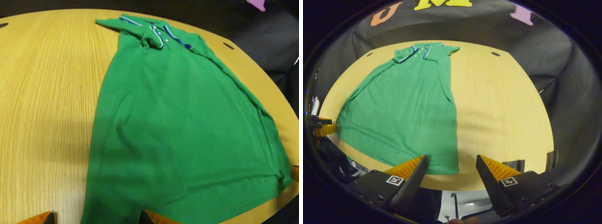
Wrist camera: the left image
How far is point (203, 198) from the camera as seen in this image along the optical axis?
15.5 centimetres

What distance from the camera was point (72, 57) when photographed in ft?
0.730

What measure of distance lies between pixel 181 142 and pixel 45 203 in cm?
16.6

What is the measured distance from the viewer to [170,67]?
27.7 centimetres

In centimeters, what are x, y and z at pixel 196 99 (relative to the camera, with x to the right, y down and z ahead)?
(7.7, -2.4, 24.7)

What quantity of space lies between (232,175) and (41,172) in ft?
0.766

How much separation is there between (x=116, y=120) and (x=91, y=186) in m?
0.084

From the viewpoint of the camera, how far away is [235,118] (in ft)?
0.856

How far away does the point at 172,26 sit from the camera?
47.0 cm

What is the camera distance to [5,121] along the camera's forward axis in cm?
12.0

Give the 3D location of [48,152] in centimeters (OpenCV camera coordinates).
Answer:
(-9.5, 4.3, 12.3)

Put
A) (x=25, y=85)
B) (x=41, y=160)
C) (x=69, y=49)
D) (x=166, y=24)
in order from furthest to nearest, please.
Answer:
(x=166, y=24), (x=69, y=49), (x=25, y=85), (x=41, y=160)

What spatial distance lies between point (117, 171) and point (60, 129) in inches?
3.05

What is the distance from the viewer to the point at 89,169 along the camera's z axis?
0.131m

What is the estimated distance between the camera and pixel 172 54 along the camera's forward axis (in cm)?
32.2

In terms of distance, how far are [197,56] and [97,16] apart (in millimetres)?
336

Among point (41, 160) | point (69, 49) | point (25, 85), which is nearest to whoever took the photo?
point (41, 160)

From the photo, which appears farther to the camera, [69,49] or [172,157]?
[69,49]

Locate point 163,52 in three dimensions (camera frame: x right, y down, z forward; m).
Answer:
(0.038, -0.143, 0.315)

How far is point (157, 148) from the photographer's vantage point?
0.555 ft

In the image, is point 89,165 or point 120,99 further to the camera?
point 120,99

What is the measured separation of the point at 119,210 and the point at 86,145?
0.081 metres

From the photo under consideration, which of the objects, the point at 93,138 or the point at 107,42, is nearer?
the point at 93,138
